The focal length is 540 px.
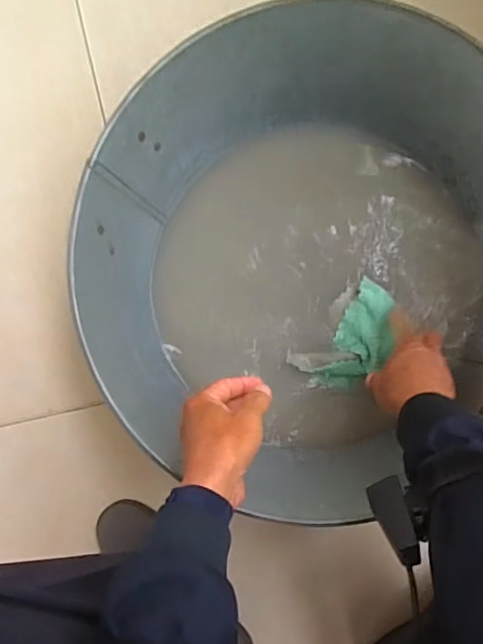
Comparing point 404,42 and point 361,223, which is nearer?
point 404,42

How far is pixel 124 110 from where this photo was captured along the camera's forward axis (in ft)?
1.793

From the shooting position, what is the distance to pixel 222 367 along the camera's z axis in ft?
2.101

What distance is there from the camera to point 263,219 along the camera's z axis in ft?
2.121

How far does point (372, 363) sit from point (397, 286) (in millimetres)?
94

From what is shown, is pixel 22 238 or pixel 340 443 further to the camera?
pixel 22 238

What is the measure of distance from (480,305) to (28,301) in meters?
0.545

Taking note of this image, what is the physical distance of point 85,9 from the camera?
2.370ft

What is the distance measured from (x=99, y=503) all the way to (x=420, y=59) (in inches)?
24.25

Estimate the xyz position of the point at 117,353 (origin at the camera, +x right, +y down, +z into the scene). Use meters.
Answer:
(-0.124, 0.038, 0.553)

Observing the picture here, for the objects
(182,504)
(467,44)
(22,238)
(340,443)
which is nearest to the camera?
(182,504)

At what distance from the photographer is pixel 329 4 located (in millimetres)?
541

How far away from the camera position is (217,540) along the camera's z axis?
0.383 meters

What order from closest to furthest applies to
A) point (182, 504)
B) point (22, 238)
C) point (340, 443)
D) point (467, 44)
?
point (182, 504) → point (467, 44) → point (340, 443) → point (22, 238)

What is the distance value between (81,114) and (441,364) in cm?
52.1

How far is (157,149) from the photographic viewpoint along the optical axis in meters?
0.602

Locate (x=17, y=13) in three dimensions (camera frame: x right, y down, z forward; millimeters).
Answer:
(-266, -359, 728)

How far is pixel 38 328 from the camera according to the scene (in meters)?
0.700

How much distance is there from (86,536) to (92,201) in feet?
1.364

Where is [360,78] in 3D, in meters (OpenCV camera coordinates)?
(0.127, -0.247, 0.607)

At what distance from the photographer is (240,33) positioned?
55.7 centimetres

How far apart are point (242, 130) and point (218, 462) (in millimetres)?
409

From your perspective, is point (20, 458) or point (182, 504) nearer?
point (182, 504)
